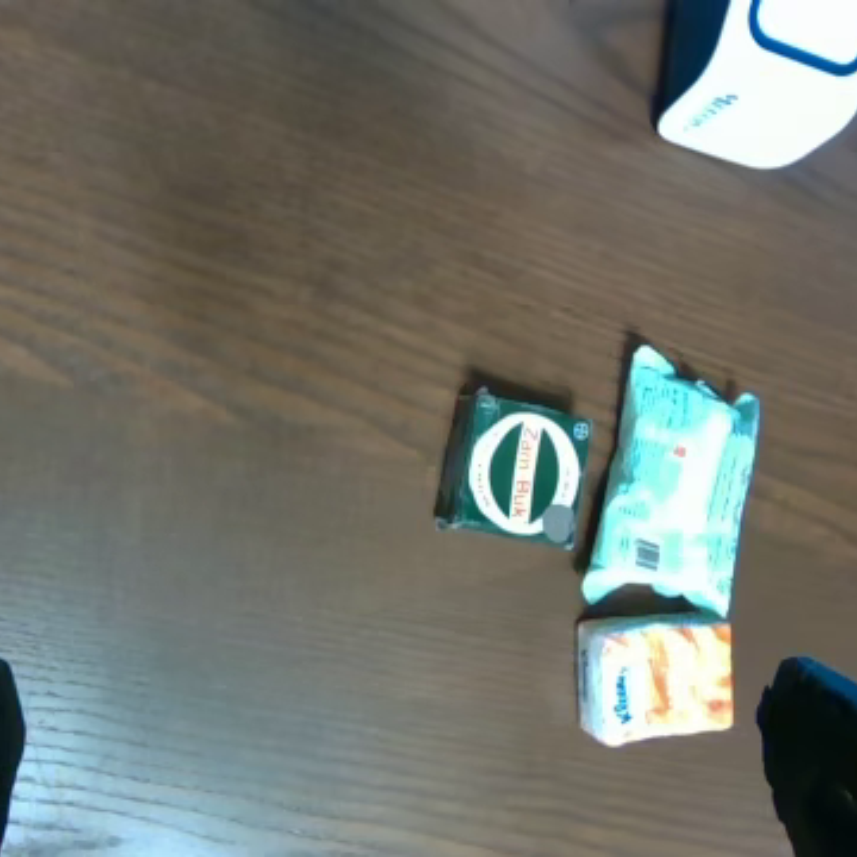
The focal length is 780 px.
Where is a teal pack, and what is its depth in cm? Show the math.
Pixel: (682, 465)
Edge pixels: (657, 592), (691, 381)
Apparent span = sqrt((691 - 657)**2 + (592 - 381)**2) = 214 px
Physical span ~ 10.5 cm
Depth = focal length * physical span / apparent span = 780 * 10.5 / 214 = 38.3 cm
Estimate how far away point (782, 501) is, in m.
0.430
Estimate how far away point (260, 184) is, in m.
0.357
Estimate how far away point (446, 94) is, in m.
0.386
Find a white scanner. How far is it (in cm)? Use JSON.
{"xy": [767, 58], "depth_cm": 36.2}
